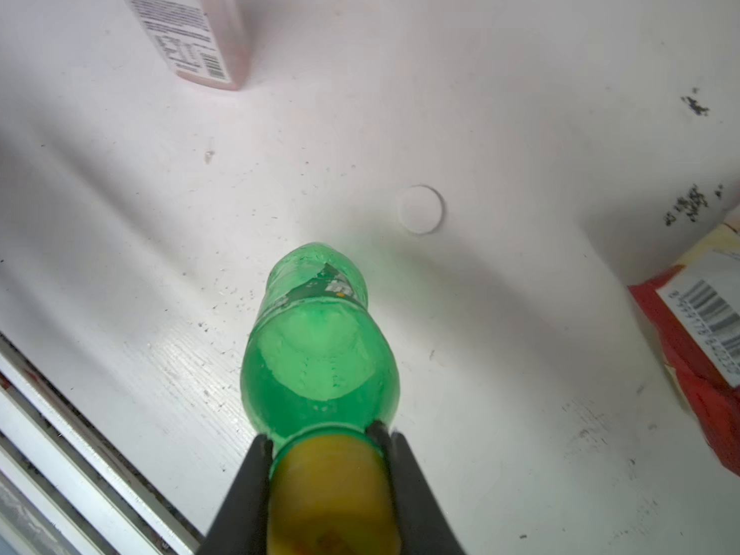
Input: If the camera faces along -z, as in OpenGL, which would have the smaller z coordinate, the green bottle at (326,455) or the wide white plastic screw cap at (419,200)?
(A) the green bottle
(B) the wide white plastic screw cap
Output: (B) the wide white plastic screw cap
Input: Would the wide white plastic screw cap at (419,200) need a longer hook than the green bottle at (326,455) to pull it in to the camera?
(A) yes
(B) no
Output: (A) yes
